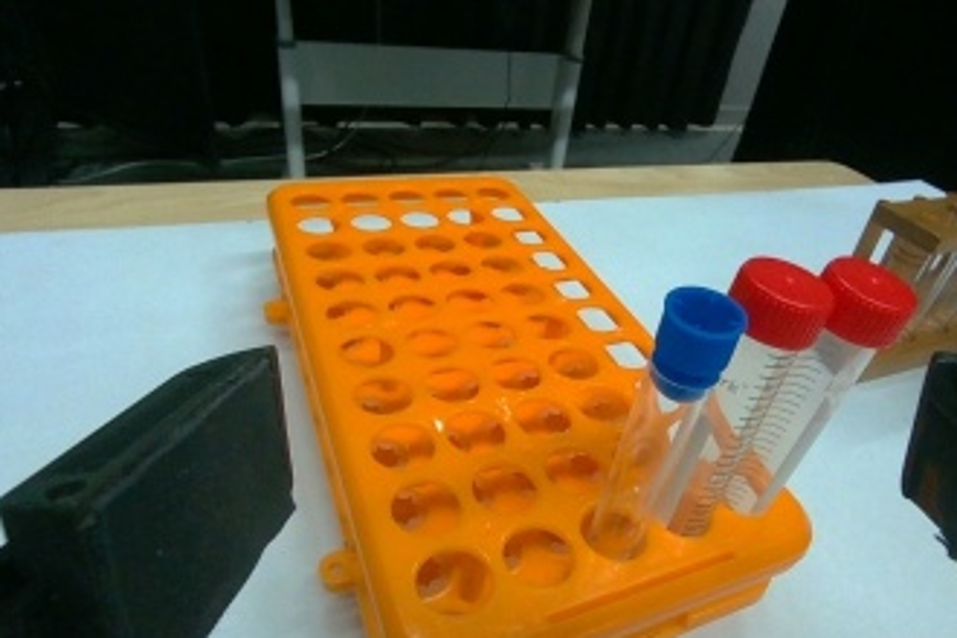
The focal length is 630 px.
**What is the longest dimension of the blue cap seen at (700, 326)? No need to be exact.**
About 2 cm.

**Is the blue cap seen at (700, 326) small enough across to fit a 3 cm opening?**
yes

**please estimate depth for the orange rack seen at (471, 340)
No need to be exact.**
23 cm, roughly.

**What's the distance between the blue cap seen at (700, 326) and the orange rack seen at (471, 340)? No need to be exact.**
About 11 cm.

